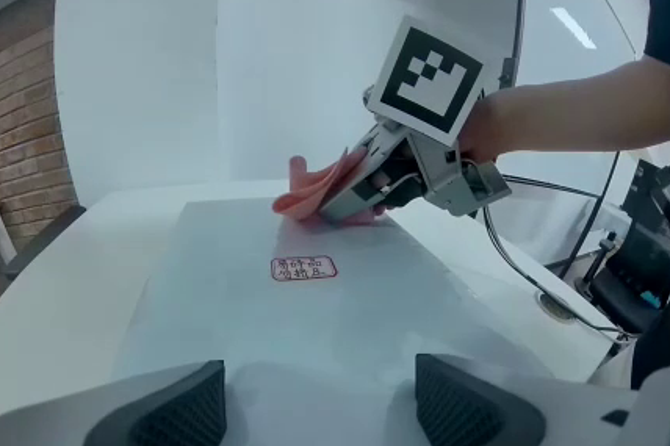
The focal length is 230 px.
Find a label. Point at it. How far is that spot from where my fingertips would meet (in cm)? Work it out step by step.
Where the fingertips would meet: at (337, 358), depth ≈ 11.0 cm
Label: at (295, 268), depth ≈ 14.1 cm
Ahead = object depth − fingertip depth = 14.1 − 11.0 = 3.1 cm
Right of the fingertips ≈ -2.4 cm
Down from the fingertips ≈ -4.2 cm
Distance = √(ahead² + right² + down²) = √(3.1² + (-2.4)² + (-4.2)²) = 5.7 cm
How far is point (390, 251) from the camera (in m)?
0.159
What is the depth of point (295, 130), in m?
0.526
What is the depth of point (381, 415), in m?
0.085
